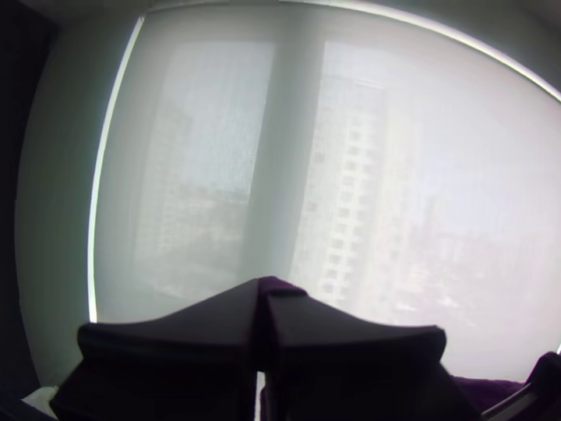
Q1. What distance is the spot at pixel 133,308 from the camera at?
A1. 0.66 metres

Q2. In this picture, how far from the camera is the spot at pixel 289,139?
A2. 0.61 metres

Q3. the depth at the spot at pixel 215,79?
A3. 0.62 metres

Q4. Guess how far the spot at pixel 262,241 is from the lens.
A4. 0.63 metres

Q5. Could you work out the distance between the spot at pixel 133,308 and the spot at pixel 348,269?
A5. 0.61 metres

Q6. In this photo, does the spot at pixel 320,64 lie less than 1.2 metres from the point the shot was taken from?
A6. yes

Q7. Is the camera more than 1 metre away from the spot at pixel 373,39?
A7. no

